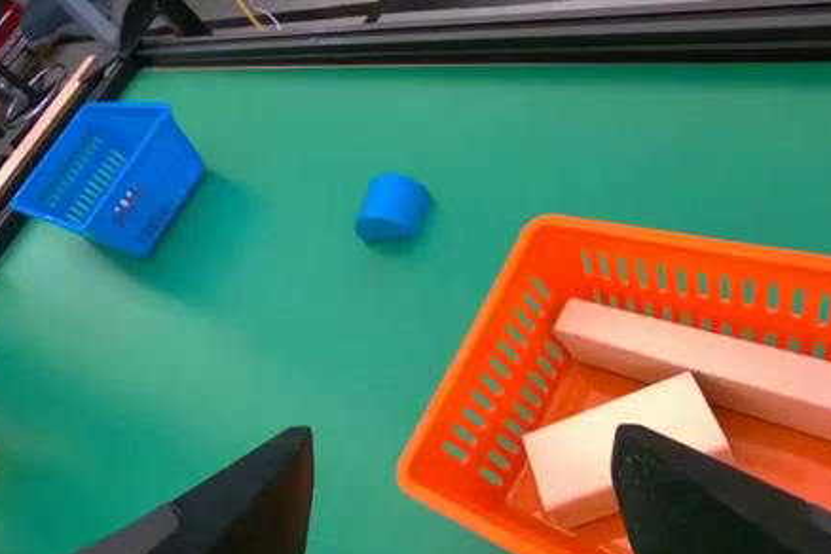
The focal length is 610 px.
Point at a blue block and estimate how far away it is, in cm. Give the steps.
Position in the image: (391, 215)
Edges: (383, 240), (404, 177)
Size in pixels = sqrt((404 - 383)^2 + (240 - 177)^2) = 66 px
Real size: about 3.6 cm
Depth = focal length * real size / size in pixels = 610 * 3.6 / 66 = 33.3 cm
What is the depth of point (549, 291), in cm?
22.9
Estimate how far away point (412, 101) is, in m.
0.39
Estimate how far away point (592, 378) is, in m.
0.24
